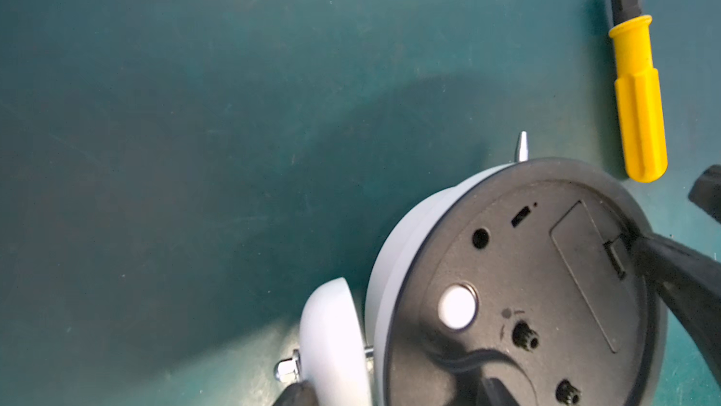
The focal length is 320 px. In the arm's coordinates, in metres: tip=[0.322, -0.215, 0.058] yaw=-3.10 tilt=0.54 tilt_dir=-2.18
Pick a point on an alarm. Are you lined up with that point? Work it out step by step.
Alarm: pixel (517, 313)
Spot straight below the gripper: (397, 382)
Offset right in the picture ≈ 0.041 m
Offset up in the picture ≈ 0.015 m
Picture right, in the arm's axes = (cos(yaw), sin(yaw)) = (cos(-3.10), sin(-3.10)) = (-0.999, -0.042)
Picture up, in the arm's axes = (-sin(yaw), cos(yaw)) = (0.042, -0.999)
Move = offset right * picture right + offset up * picture up = 0.041 * (-0.999, -0.042) + 0.015 * (0.042, -0.999) = (-0.040, -0.017) m
New position = tip + move = (0.322, -0.215) + (-0.040, -0.017) = (0.282, -0.232) m
Distance to move = sqrt((-0.040)^2 + (-0.017)^2) = 0.043 m
Lined up (within 0.02 m)? 0.043 >= 0.02, so no
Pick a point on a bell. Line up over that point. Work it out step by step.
Bell: pixel (332, 354)
Spot straight below the gripper: (397, 382)
Offset right in the picture ≈ -0.018 m
Offset up in the picture ≈ 0.009 m
Picture right, in the arm's axes = (cos(yaw), sin(yaw)) = (cos(-3.10), sin(-3.10)) = (-0.999, -0.042)
Picture up, in the arm's axes = (-sin(yaw), cos(yaw)) = (0.042, -0.999)
Move = offset right * picture right + offset up * picture up = -0.018 * (-0.999, -0.042) + 0.009 * (0.042, -0.999) = (0.018, -0.008) m
New position = tip + move = (0.322, -0.215) + (0.018, -0.008) = (0.340, -0.223) m
Distance to move = sqrt(0.018^2 + (-0.008)^2) = 0.01970 m
Lined up before moving (within 0.02 m)? 0.01970 < 0.02, so yes
